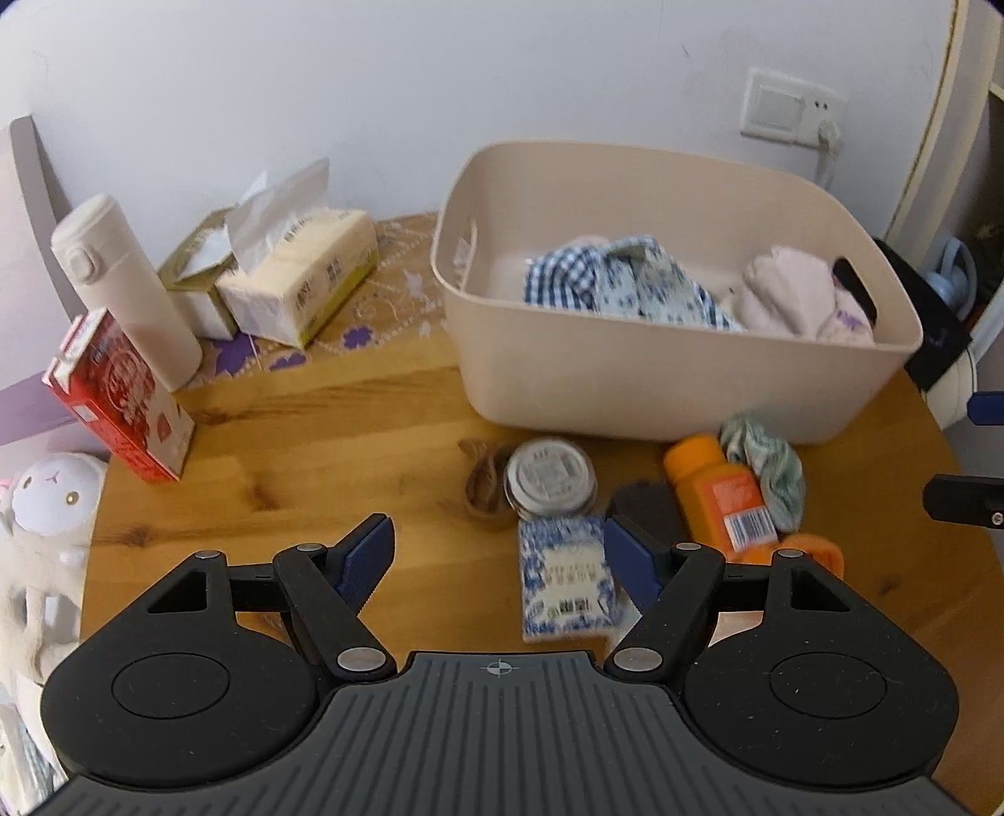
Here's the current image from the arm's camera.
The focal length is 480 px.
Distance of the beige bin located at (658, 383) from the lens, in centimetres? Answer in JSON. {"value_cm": 22.6}
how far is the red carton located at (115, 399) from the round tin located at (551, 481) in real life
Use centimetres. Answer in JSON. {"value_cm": 27.9}
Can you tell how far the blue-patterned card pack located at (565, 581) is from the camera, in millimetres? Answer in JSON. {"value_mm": 225}
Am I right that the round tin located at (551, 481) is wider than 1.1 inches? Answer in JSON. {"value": true}
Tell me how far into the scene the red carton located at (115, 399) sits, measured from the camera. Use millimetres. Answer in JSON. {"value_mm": 228}
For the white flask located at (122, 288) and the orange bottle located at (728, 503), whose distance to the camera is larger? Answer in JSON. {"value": "white flask"}
